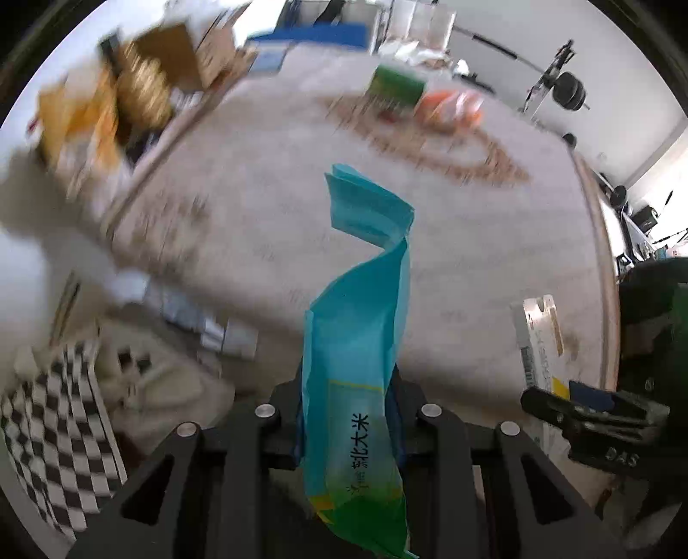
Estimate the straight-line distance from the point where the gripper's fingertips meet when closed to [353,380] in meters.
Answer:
0.047

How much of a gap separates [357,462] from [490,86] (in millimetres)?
2629

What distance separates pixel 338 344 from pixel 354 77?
596mm

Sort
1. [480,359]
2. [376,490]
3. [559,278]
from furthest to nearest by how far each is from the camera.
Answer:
1. [559,278]
2. [480,359]
3. [376,490]

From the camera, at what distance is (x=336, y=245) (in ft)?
0.980

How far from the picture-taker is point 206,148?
0.340 metres

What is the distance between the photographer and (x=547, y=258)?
0.324m

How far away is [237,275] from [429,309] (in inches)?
8.60

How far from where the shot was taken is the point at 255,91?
0.400 metres

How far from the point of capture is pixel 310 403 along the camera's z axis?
3.19 inches

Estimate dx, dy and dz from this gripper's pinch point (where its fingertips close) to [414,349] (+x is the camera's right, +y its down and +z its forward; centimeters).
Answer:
(7.2, 2.6, 14.1)

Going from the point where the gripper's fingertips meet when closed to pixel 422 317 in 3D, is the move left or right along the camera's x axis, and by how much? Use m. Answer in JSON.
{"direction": "right", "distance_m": 0.082}

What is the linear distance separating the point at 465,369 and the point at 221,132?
0.506m

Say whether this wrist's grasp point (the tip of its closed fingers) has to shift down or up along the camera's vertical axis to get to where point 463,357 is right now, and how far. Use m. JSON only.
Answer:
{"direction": "down", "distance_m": 0.038}

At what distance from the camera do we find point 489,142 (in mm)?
396

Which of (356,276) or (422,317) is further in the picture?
(422,317)

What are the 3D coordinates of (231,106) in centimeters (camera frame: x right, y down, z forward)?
(-22.2, -35.7, 38.0)

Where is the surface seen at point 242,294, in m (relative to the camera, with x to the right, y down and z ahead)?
(-0.117, 0.003, 0.282)

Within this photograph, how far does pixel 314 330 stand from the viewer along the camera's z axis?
8.8 cm

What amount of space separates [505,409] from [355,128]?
0.472 meters

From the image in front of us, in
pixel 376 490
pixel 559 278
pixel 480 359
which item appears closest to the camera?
pixel 376 490

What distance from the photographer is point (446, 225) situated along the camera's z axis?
1.053ft

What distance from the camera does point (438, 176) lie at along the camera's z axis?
1.142 ft

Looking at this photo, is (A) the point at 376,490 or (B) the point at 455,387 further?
(B) the point at 455,387

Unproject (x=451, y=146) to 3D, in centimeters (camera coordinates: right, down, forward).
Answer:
(17.8, -24.8, 37.6)

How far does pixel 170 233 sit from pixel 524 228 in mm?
515
